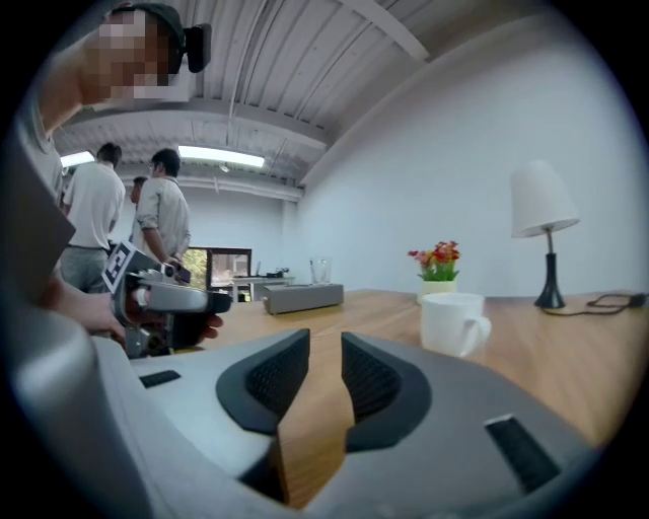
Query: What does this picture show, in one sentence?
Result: A close-up view past two gripper jaws shows a wooden table with several objects on it, while a person at the left holds a device and other people stand in the background.
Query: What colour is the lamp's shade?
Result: The lamp's shade is white.
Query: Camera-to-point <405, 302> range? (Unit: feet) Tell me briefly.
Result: Maybe 1.6 ft.
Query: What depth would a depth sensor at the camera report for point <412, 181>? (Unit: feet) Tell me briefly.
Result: Close to 3.6 ft.
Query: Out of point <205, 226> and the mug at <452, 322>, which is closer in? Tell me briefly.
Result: The mug at <452, 322>, it seems.
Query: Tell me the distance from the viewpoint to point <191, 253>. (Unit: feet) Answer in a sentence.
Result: That's 8.6 ft.
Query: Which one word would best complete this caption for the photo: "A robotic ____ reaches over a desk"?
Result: Gripper
